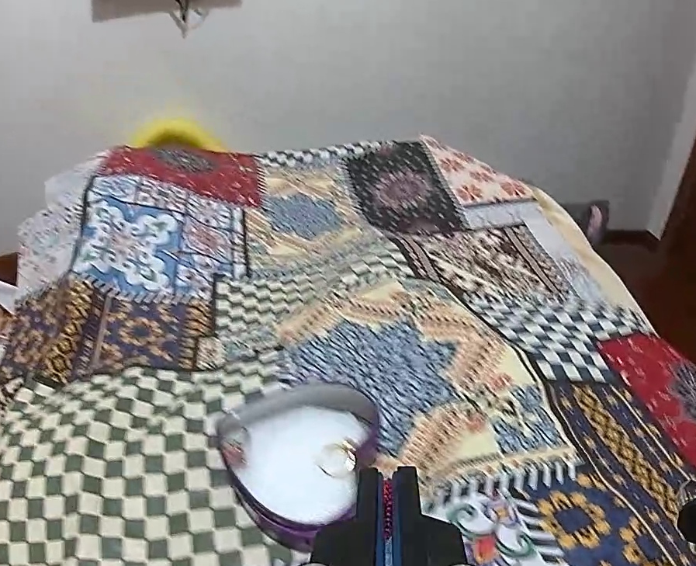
Query: What is the depth value of the purple heart-shaped box near x=302, y=460? Measure in cm. No need to be exact. Spell it out.
Result: Twenty-seven centimetres.
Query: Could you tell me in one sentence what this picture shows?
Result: A gripper reaches over a bed with a colorful patchwork-patterned cover, where an open purple box with a white interior holds a small gold-colored ring-like item, with a plain pale wall behind.
Query: Is point x=144, y=408 more in the foreground than the patchwork bed near x=93, y=484? (Y/N)
Result: N.
Query: Which sits in front relative to the camera, point x=330, y=82 or point x=342, y=229?
Result: Point x=342, y=229.
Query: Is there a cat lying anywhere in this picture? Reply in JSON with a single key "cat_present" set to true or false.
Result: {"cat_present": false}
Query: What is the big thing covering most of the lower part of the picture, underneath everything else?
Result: A patchwork-patterned bedspread
